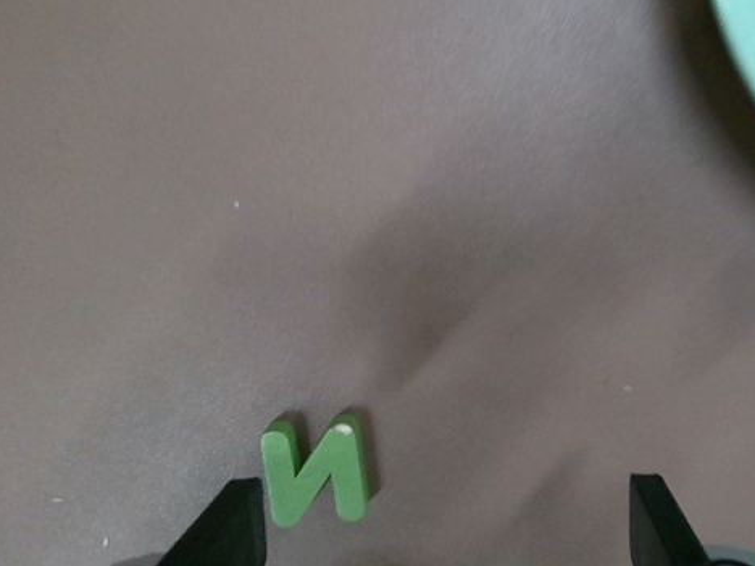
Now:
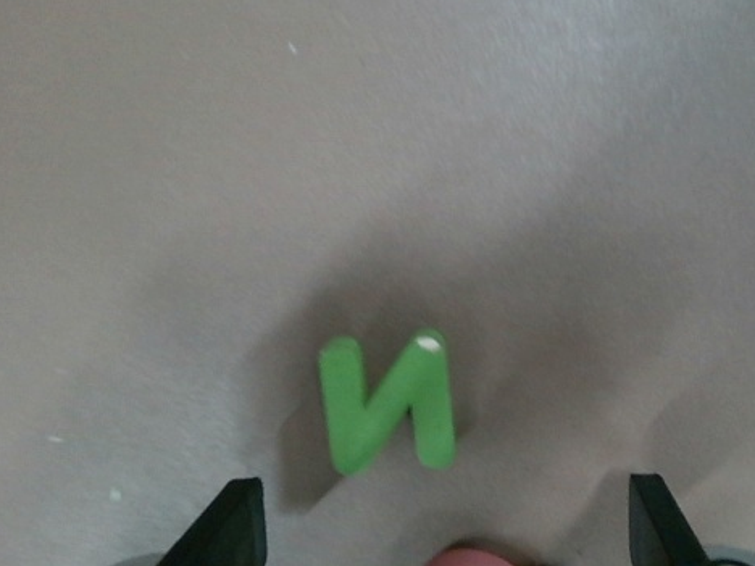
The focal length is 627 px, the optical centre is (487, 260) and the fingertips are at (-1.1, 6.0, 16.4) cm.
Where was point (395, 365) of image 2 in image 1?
[318, 444]
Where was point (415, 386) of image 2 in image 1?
[334, 459]
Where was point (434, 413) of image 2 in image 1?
[349, 479]
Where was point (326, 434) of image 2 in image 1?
[267, 495]
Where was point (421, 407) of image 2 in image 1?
[339, 475]
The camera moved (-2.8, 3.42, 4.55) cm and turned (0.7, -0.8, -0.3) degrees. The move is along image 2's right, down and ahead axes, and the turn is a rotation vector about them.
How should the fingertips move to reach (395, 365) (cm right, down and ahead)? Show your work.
Match in image 1: (318, 444)
Lens distortion: small
With the camera's turn undone = (318, 444) rotated by (-0.7, 0.8, 0.3) degrees = (326, 451)
Parallax in y = 451 - 365 = 86 px
Pixels from centre = 451 - 260 = 191 px
Depth = (focal length * move down - pixels from centre * move ahead) / parallax = (627 * 3.42 - 191 * 4.55) / 86 = (2144.34 - 869.05) / 86 = 1275.29 / 86 = 14.8 cm
Right of the camera = (x - centre x) * depth / focal length = (395 - 487) * 14.8 / 627 = -2.2 cm
Down from the camera = (y - centre y) * depth / focal length = (365 - 260) * 14.8 / 627 = 2.5 cm
Offset = (right, down, depth) - fingertips = (-2.2, 2.5, 14.8) - (-1.1, 6.0, 16.4) = (-1.1, -3.5, -1.6) cm
Between the fingers? no
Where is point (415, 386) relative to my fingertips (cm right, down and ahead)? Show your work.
Match in image 1: (334, 459)
Lens distortion: small
With the camera's turn undone = (334, 459) rotated by (-0.7, 0.8, 0.3) degrees = (342, 466)
Parallax in y = 466 - 386 = 80 px
Pixels from centre = 466 - 260 = 206 px
Depth = (focal length * move down - pixels from centre * move ahead) / parallax = (627 * 3.42 - 206 * 4.55) / 80 = (2144.34 - 937.3) / 80 = 1207.04 / 80 = 15.1 cm
Right of the camera = (x - centre x) * depth / focal length = (415 - 487) * 15.1 / 627 = -1.7 cm
Down from the camera = (y - centre y) * depth / focal length = (386 - 260) * 15.1 / 627 = 3.0 cm
Offset = (right, down, depth) - fingertips = (-1.7, 3.0, 15.1) - (-1.1, 6.0, 16.4) = (-0.6, -3.0, -1.3) cm
Between the fingers? no
